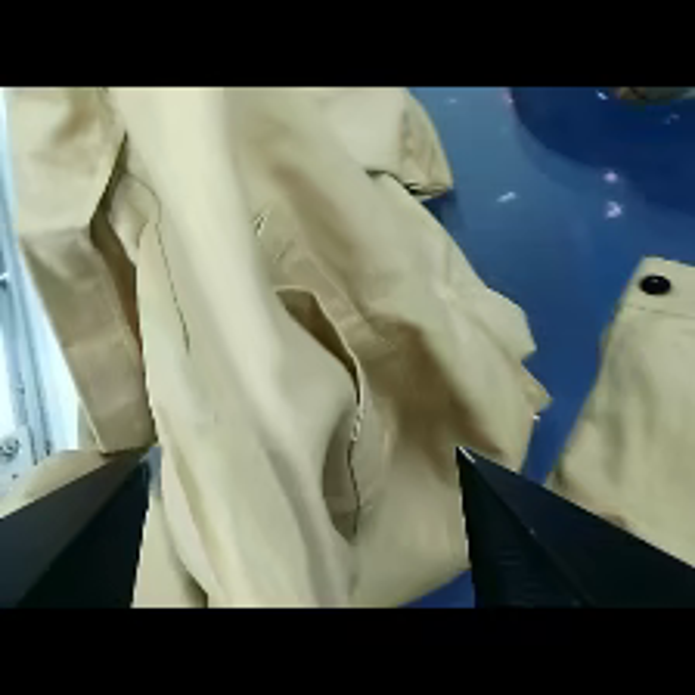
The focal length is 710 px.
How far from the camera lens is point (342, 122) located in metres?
0.590

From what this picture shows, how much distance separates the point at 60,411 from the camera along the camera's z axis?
58.4 centimetres

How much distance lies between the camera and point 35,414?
593mm

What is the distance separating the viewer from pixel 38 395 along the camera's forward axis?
601 millimetres
